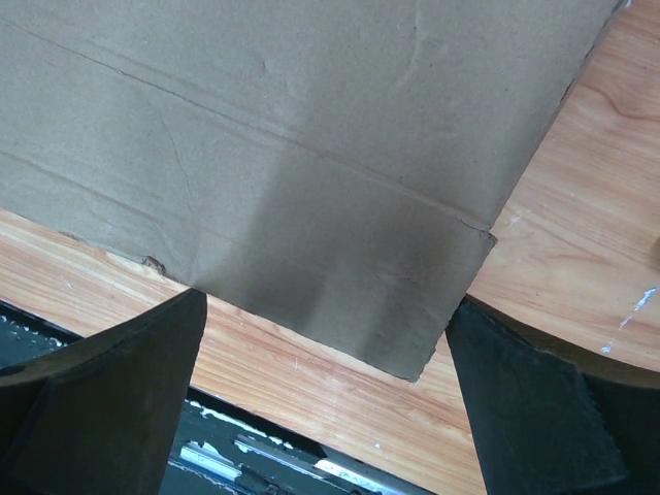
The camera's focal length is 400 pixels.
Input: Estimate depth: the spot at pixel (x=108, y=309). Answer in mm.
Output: 262
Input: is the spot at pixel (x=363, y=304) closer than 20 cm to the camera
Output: Yes.
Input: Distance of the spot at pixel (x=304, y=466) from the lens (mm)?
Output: 283
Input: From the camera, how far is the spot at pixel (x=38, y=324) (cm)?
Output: 28.3
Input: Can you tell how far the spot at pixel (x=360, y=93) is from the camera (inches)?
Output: 4.5
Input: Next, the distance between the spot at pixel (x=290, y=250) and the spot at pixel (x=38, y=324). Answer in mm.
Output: 252
